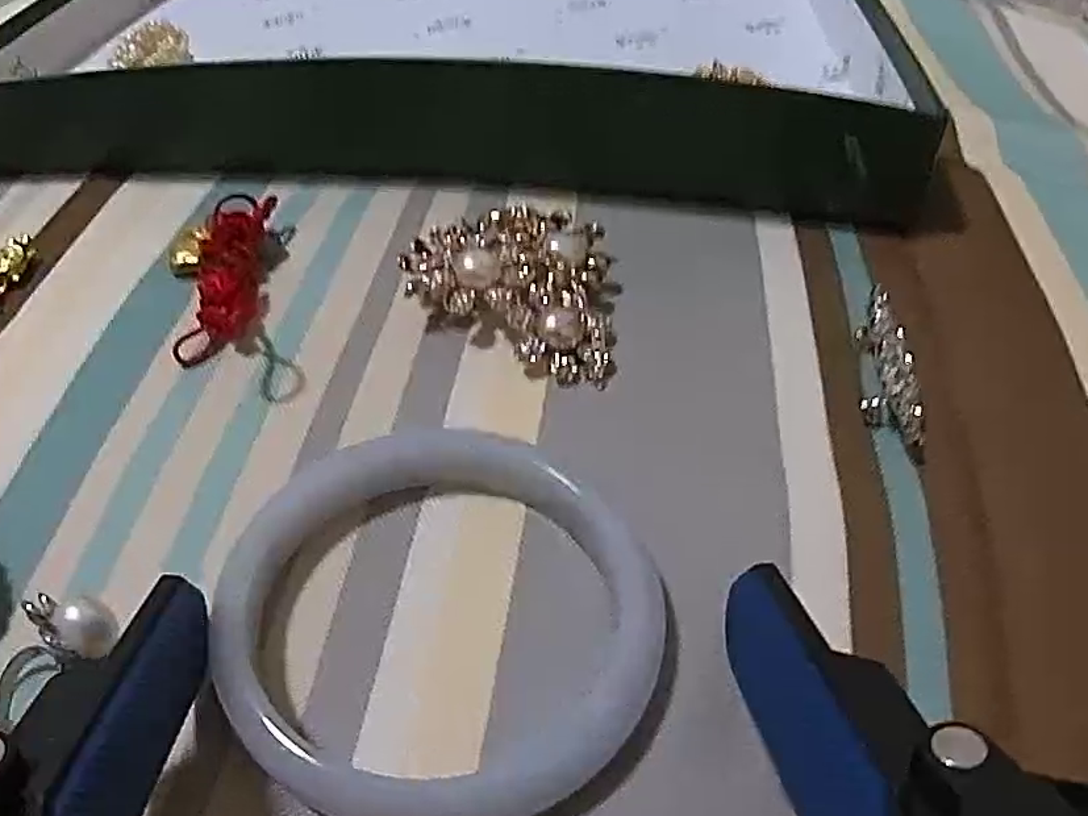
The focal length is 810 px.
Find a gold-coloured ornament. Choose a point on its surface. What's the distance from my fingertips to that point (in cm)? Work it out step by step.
Where the fingertips would meet: pixel (468, 600), depth ≈ 12.9 cm
Gold-coloured ornament: pixel (525, 270), depth ≈ 16.9 cm
Ahead = object depth - fingertip depth = 16.9 - 12.9 = 4.0 cm
Right of the fingertips ≈ 1.2 cm
Down from the fingertips ≈ -5.9 cm
Total distance = √(ahead² + right² + down²) = √(4.0² + 1.2² + (-5.9)²) = 7.2 cm
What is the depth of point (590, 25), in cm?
28.6
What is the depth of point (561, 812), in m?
0.100
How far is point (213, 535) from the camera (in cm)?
13.7
